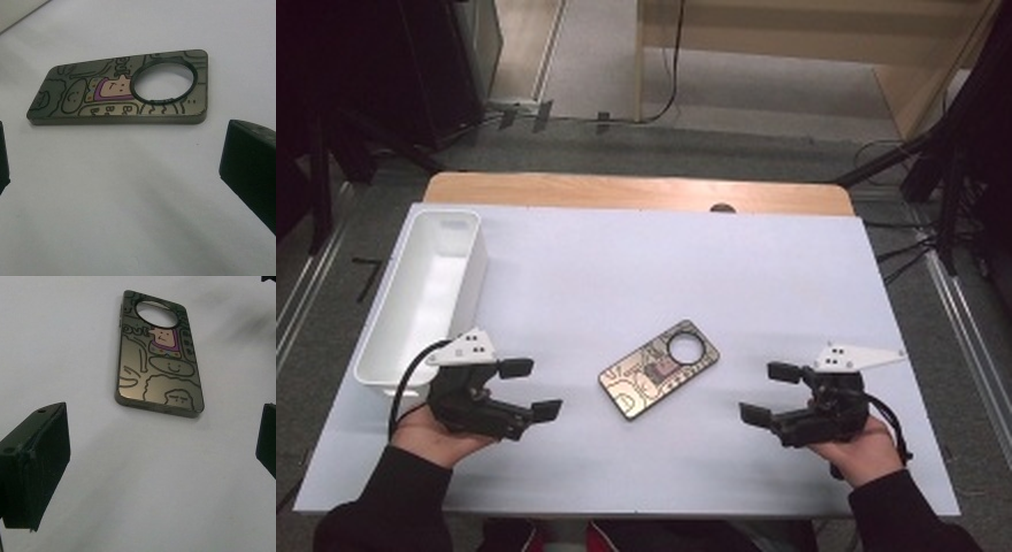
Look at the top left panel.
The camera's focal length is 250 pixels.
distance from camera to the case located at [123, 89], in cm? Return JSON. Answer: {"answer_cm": 22.0}
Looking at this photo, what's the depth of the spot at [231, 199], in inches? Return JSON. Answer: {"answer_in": 6.3}
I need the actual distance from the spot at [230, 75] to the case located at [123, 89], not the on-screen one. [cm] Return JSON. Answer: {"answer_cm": 8.9}
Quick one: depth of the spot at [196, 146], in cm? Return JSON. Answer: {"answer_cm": 18.6}
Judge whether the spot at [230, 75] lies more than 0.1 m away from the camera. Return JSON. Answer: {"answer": true}
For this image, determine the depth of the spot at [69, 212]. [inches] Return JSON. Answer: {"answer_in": 6.8}
